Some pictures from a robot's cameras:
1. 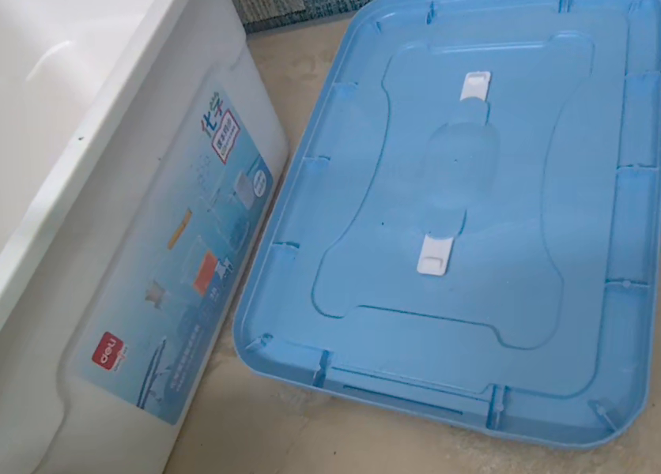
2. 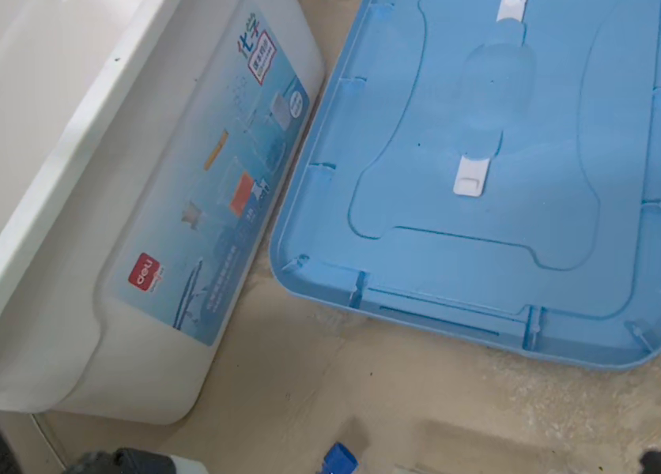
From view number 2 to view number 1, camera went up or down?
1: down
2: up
2
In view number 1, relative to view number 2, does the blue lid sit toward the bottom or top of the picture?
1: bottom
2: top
1
